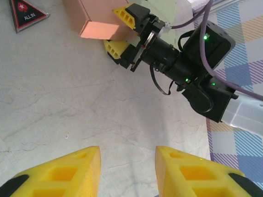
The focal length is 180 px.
Counting only the direction the gripper points, the paper box at [95, 7] is ahead of the jaw tips by 11.6 inches.
From the hand's current position, the paper box at [95, 7] is to the left.
Judging by the wrist camera, the tool tip reaches alignment with the paper box at [95, 7] by moving up.
